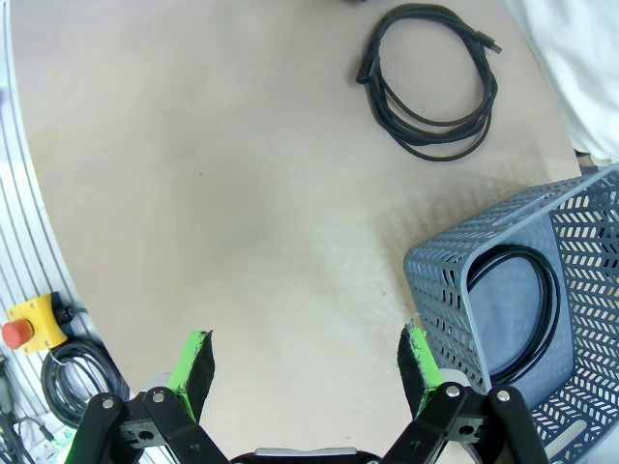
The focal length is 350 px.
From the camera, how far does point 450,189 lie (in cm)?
33.4

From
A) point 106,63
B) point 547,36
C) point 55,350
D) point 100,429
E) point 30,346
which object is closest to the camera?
point 100,429

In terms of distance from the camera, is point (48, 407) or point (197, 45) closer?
point (197, 45)

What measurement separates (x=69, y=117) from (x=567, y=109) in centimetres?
59.5

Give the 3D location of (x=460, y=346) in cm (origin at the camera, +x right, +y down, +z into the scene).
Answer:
(11.7, 8.4, 24.6)

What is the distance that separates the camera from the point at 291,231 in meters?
0.317

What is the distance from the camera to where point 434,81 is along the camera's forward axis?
0.326 m

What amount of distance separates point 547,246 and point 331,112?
295 millimetres

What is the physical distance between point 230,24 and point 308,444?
1.451 feet

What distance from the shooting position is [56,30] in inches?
10.66

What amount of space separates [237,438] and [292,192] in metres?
0.259

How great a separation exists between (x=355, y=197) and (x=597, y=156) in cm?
37.5

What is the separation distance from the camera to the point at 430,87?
0.326 meters

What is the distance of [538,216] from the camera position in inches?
8.43

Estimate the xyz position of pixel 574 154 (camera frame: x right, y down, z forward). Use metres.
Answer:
(0.347, -0.111, 0.355)

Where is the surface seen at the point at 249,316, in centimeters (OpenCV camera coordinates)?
(-5.7, 7.2, 31.6)

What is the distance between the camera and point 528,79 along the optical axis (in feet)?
1.115

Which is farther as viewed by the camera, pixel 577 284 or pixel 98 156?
pixel 577 284

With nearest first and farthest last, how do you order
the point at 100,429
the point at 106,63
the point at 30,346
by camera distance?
1. the point at 100,429
2. the point at 106,63
3. the point at 30,346

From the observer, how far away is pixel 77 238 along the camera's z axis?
0.957ft

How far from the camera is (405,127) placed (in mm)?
315

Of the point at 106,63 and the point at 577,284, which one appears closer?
the point at 106,63

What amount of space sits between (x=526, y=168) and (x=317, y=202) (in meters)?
0.249
